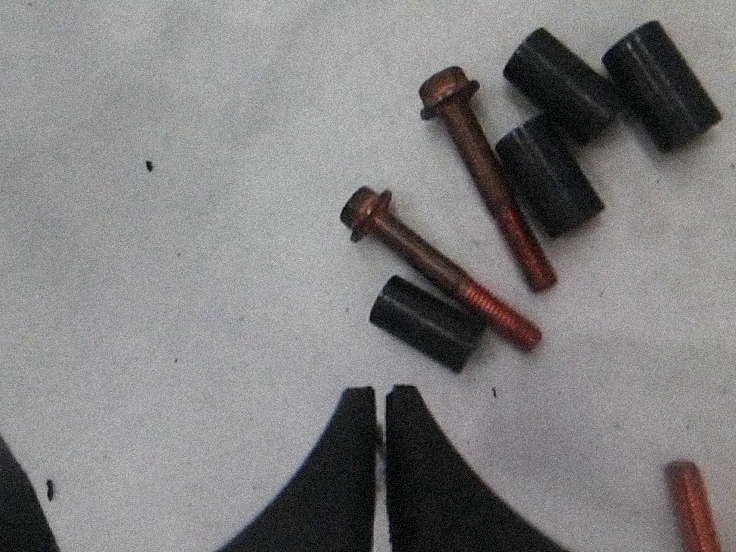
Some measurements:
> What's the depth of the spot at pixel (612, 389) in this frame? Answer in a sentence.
Seen from the camera, the spot at pixel (612, 389) lies at a depth of 6.9 inches.
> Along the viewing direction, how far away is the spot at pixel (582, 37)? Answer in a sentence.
The spot at pixel (582, 37) has a depth from the camera of 6.8 inches.
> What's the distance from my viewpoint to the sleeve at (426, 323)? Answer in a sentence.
The distance between the lens and the sleeve at (426, 323) is 6.8 inches.
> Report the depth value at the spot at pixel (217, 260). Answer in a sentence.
In camera coordinates, the spot at pixel (217, 260) has a depth of 8.1 inches.
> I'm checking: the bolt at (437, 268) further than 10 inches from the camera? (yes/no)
no
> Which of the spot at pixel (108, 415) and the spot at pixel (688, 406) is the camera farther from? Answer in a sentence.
When the spot at pixel (108, 415) and the spot at pixel (688, 406) are compared by camera distance, the farther is the spot at pixel (108, 415).
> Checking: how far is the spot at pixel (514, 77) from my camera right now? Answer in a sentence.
From the viewpoint of this photo, the spot at pixel (514, 77) is 6.7 inches away.
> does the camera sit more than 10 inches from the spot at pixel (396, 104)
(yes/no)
no
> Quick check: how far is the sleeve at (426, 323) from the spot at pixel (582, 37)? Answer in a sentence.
From the sleeve at (426, 323) to the spot at pixel (582, 37) it is 3.9 inches.
